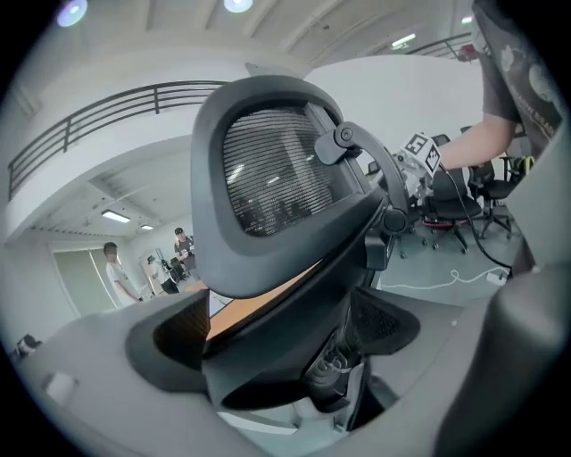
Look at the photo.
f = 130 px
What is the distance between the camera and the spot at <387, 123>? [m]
1.80 metres
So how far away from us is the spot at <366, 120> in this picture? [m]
2.04 metres
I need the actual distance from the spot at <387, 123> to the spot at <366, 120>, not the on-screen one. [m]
0.43 metres
